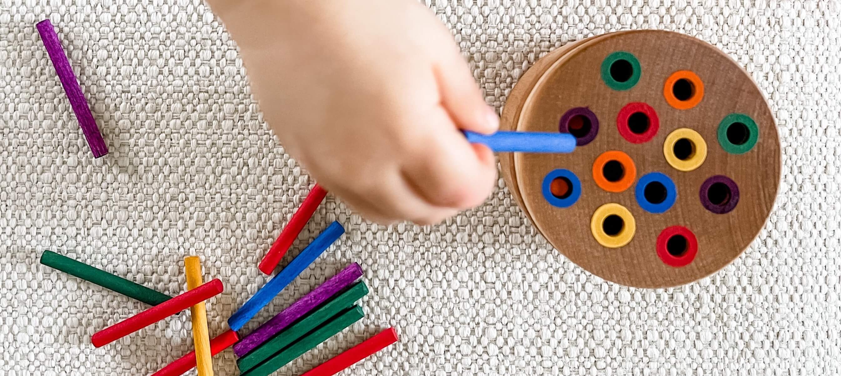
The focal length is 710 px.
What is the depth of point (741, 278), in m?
0.262
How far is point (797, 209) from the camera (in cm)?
26.0
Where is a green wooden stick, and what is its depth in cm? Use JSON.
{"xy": [103, 278], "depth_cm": 26.2}
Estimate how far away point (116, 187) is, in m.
0.269
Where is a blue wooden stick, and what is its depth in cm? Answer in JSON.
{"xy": [285, 276], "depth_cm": 25.8}
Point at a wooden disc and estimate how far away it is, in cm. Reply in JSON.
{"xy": [655, 159], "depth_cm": 22.4}
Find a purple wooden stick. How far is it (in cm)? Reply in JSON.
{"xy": [72, 88], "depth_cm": 26.1}
